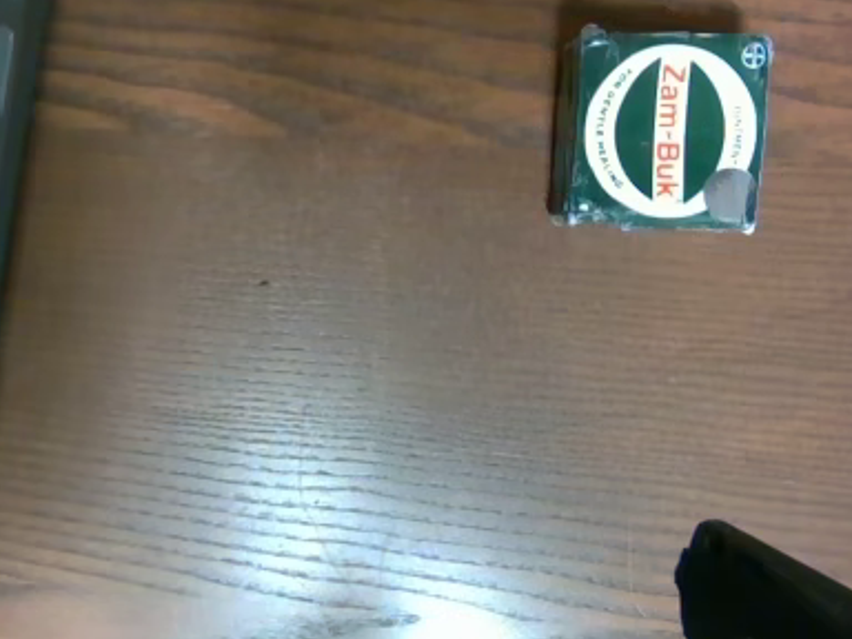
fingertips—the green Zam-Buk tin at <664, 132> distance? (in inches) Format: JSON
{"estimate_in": 7.9}
